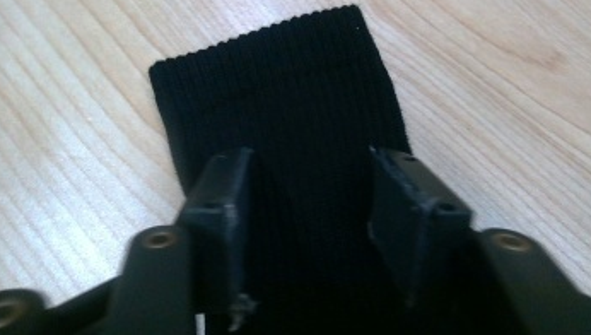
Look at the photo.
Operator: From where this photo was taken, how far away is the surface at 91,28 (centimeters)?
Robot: 12.3 centimeters
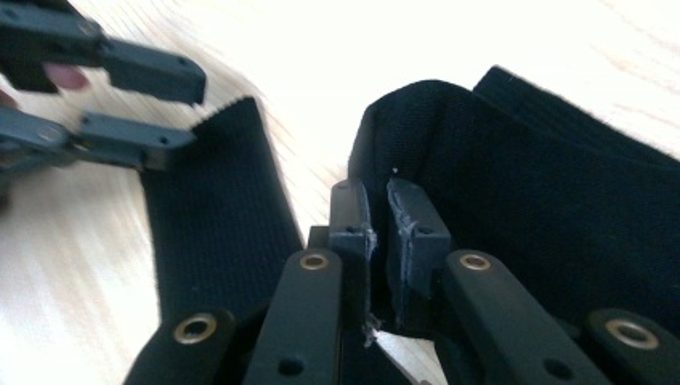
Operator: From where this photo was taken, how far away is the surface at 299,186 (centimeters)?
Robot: 16.6 centimeters
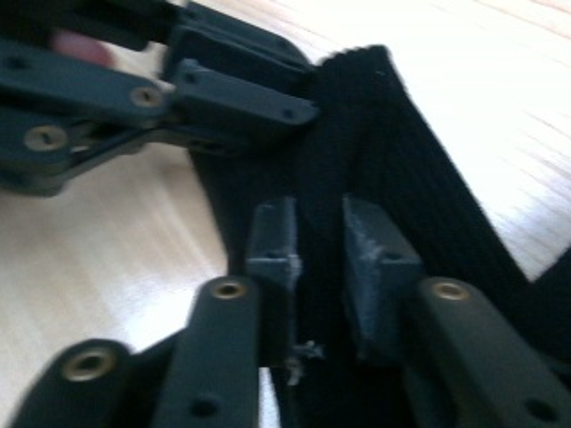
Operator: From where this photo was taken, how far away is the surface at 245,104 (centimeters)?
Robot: 10.1 centimeters
